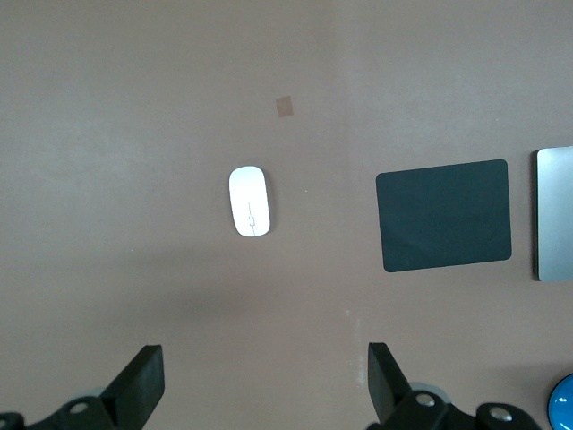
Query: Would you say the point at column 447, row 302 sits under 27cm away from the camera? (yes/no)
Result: no
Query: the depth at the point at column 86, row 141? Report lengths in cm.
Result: 56.1cm
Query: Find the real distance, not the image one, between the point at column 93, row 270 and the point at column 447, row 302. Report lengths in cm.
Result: 60.0cm
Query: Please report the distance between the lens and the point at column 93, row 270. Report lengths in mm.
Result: 592mm
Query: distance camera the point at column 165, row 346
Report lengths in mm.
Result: 605mm
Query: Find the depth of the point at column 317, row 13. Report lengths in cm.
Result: 51.7cm
